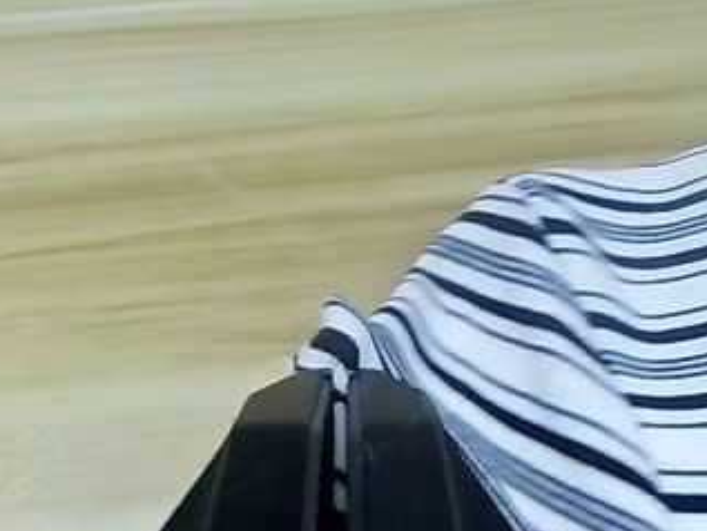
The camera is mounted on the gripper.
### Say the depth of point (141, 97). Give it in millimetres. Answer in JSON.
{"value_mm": 197}

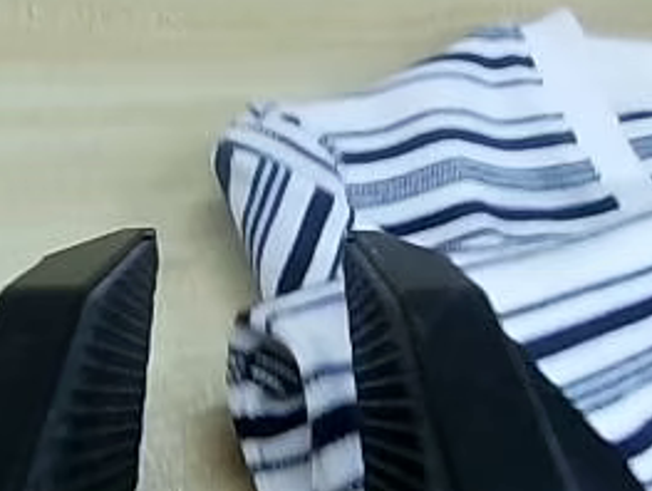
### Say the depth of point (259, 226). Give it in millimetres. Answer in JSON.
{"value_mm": 116}

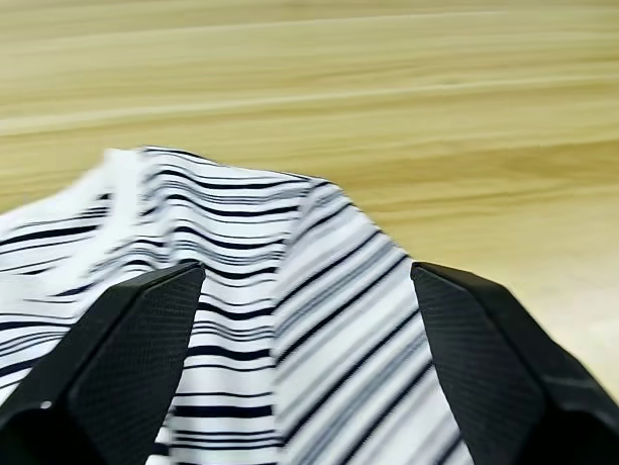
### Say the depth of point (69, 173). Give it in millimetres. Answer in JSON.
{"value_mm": 182}

